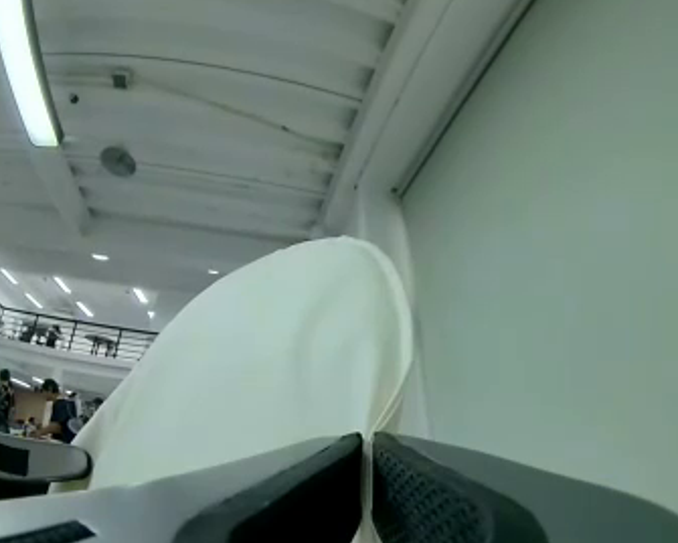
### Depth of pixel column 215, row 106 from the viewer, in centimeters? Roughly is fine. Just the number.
151

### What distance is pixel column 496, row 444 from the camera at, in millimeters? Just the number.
686

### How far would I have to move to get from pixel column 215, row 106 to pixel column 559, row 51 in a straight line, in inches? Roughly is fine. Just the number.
61

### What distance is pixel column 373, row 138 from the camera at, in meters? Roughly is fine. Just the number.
1.48

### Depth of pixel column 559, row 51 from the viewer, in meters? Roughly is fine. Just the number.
0.65

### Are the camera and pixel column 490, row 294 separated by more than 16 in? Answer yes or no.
Yes

